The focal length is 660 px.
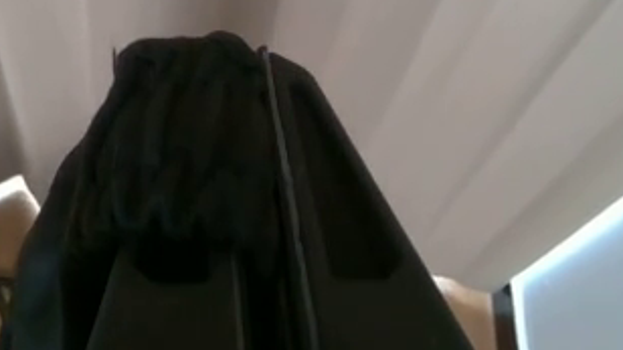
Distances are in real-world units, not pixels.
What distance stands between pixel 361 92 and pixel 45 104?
519mm

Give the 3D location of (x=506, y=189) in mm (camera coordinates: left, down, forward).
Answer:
(-319, 20, 1188)

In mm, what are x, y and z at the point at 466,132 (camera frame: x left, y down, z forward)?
(-229, -67, 1061)

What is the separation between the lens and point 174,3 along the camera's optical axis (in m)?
0.855

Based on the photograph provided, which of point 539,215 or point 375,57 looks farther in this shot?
point 539,215

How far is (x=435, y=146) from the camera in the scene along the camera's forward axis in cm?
110.0

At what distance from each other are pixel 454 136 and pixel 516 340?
0.614 m

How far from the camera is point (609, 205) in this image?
120.2 cm

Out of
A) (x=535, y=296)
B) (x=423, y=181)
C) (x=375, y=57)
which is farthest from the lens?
(x=535, y=296)

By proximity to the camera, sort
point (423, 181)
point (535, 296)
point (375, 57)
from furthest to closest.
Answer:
1. point (535, 296)
2. point (423, 181)
3. point (375, 57)

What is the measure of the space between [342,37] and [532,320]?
83.9cm

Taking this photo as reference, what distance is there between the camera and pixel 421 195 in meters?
1.236

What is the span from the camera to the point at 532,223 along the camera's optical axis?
4.212 feet

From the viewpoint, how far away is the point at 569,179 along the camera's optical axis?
1147 mm

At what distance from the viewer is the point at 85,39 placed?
95.9 centimetres

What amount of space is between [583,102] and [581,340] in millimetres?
508

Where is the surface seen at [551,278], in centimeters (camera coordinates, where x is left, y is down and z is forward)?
(-45.5, 19.5, 141.3)

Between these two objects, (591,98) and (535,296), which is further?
(535,296)

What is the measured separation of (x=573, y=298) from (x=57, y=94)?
99.9 cm

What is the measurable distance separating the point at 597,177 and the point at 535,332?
0.443 m

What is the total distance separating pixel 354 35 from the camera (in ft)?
2.905

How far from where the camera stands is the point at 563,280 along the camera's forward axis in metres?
1.372

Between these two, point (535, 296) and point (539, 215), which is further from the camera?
point (535, 296)
